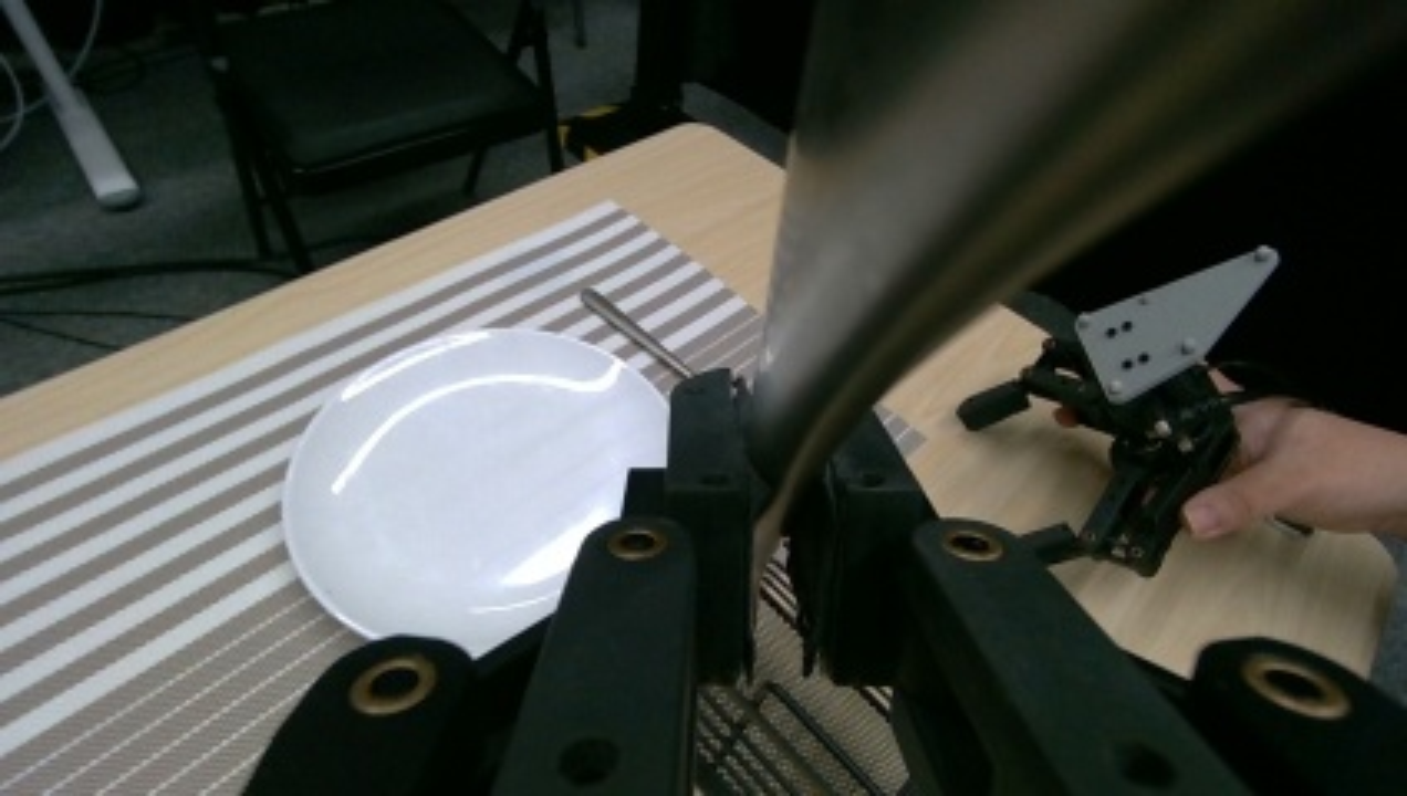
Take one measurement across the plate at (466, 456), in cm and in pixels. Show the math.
Actual span ≈ 19.0 cm
Opposite edges: (350, 622), (565, 340)
Span in the image = sqrt((565 - 350)^2 + (622 - 340)^2) = 355 px
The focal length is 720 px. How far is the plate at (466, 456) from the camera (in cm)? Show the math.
Distance from the camera = focal length * actual span / span in the image = 720 * 19.0 / 355 = 38.5 cm
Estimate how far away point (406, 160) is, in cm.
98.3
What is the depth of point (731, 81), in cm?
157.6
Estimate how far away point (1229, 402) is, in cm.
32.7
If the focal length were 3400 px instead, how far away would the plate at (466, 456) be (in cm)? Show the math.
Distance from the camera = focal length * actual span / span in the image = 3400 * 19.0 / 355 = 182.0 cm
